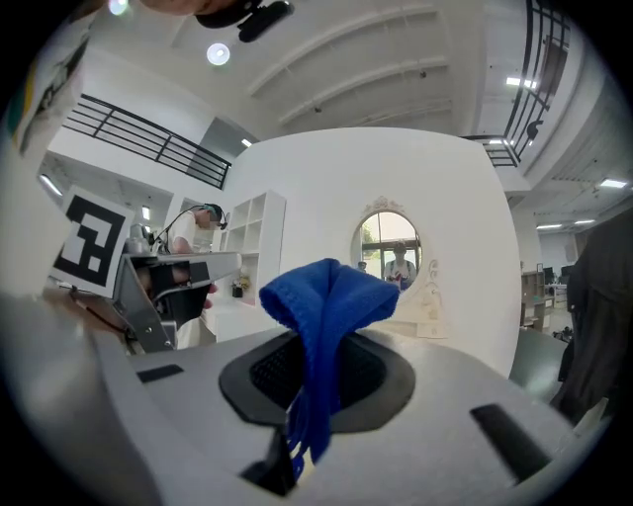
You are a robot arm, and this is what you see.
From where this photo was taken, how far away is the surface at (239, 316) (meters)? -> 1.055
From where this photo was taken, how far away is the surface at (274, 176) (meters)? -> 1.830
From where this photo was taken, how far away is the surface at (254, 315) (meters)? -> 1.174
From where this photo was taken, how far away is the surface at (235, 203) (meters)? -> 2.351
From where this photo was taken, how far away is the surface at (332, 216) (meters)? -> 1.191
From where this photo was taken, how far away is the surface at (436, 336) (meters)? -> 0.574
